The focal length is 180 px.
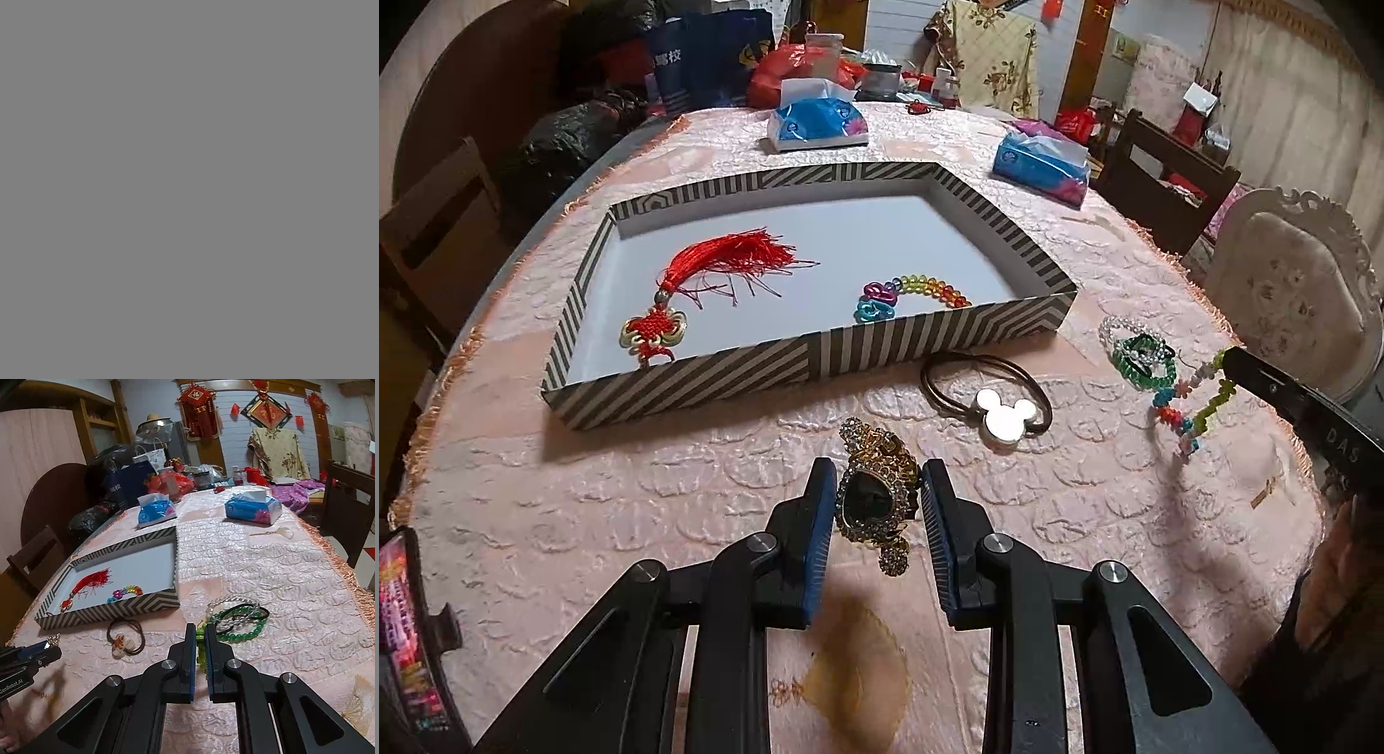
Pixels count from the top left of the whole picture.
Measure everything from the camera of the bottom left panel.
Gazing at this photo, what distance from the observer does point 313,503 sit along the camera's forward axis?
4.658 ft

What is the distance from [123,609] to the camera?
0.247 meters

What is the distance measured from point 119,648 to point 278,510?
1.542 ft

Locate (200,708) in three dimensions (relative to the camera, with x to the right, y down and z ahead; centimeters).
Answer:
(1.1, 13.4, 13.0)

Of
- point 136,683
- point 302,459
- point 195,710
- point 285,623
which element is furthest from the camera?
point 302,459

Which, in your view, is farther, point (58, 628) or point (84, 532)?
point (84, 532)

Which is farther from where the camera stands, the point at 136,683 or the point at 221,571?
the point at 221,571

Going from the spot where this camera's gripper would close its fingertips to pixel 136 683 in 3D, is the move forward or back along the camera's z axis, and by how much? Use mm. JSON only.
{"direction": "back", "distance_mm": 62}

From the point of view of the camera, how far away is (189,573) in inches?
12.30

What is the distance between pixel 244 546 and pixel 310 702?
0.325 m

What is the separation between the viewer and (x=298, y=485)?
182.2 centimetres

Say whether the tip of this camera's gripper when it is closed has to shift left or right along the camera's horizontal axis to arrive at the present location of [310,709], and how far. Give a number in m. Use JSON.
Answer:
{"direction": "right", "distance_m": 0.039}

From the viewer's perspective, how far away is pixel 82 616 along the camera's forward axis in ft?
0.830

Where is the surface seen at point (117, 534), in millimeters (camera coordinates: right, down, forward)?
(-258, -124, 623)

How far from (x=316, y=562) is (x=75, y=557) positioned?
731mm

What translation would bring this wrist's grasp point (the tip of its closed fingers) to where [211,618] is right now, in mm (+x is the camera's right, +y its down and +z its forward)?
(23, 17, 93)

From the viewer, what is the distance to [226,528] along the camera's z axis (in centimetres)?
42.9

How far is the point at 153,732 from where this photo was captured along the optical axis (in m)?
0.036

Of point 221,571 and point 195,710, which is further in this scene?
point 221,571

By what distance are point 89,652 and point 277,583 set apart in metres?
0.303

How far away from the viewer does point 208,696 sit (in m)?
0.139

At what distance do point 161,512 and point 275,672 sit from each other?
55.5 centimetres

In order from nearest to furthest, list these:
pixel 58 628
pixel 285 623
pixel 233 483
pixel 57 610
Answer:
pixel 285 623
pixel 58 628
pixel 57 610
pixel 233 483

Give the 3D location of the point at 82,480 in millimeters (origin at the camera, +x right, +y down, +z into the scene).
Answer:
(-940, -795, 1257)

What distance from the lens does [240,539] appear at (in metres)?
0.372

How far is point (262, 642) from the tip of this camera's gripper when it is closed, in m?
0.097

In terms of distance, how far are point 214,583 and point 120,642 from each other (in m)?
0.168
